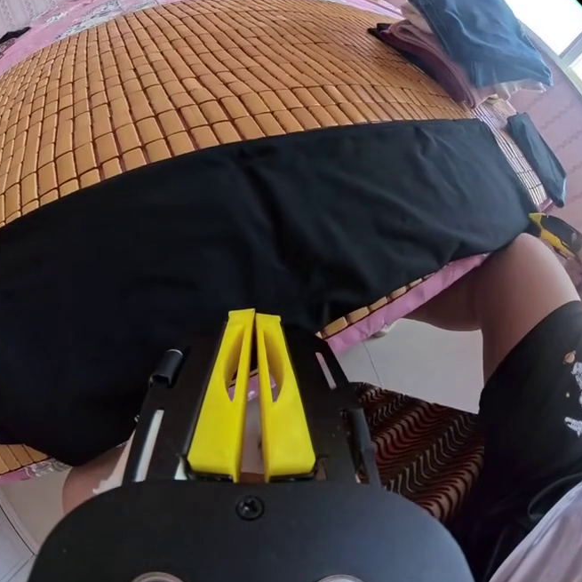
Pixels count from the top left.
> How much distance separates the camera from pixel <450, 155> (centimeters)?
Roughly 28.4 centimeters from the viewpoint.
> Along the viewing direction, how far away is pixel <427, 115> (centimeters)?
That's 31.3 centimeters.
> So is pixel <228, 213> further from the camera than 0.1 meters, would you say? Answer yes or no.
yes
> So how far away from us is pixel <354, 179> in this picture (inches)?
8.7 inches.
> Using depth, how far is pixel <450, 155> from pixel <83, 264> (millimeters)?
They're about 434 millimeters apart.
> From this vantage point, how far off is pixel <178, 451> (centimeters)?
Maybe 5.4 centimeters.
